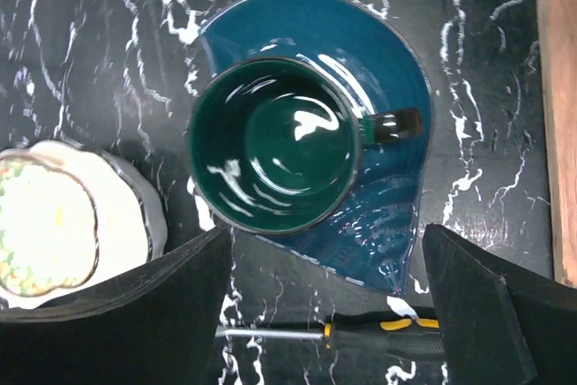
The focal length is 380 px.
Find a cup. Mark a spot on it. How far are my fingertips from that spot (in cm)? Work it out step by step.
Where the fingertips would meet: at (312, 229), depth ≈ 14.9 cm
Cup: at (279, 135), depth ≈ 25.9 cm
Forward = object depth − fingertip depth = 25.9 − 14.9 = 11.0 cm
Right of the fingertips ≈ -2.9 cm
Down from the fingertips ≈ -5.0 cm
Total distance = √(forward² + right² + down²) = √(11.0² + (-2.9)² + (-5.0)²) = 12.4 cm
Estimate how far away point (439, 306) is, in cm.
12.6
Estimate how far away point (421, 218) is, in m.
0.279
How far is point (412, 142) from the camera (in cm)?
24.8
